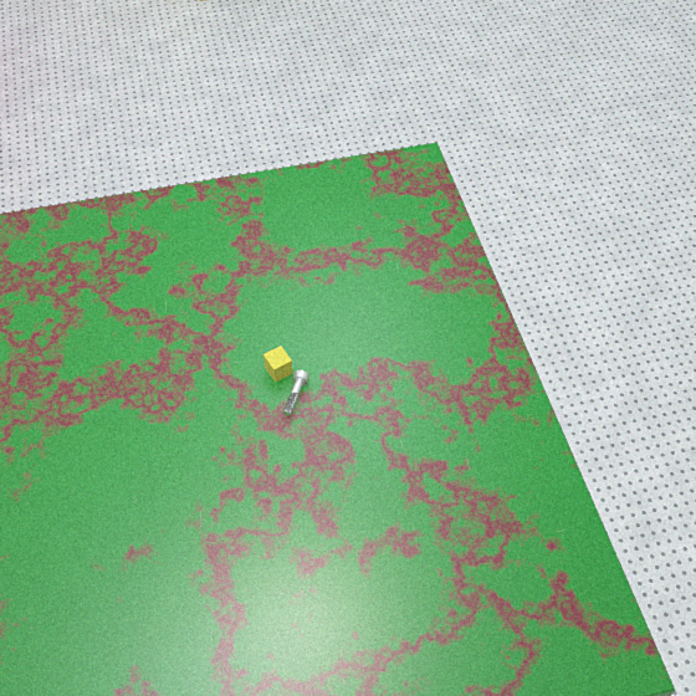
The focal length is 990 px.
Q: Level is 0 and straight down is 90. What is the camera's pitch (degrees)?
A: 53 degrees
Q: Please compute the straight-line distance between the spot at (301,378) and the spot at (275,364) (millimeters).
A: 36 mm
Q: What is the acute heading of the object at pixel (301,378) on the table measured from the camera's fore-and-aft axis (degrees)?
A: 17 degrees
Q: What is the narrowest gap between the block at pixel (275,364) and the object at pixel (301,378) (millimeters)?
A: 7 mm
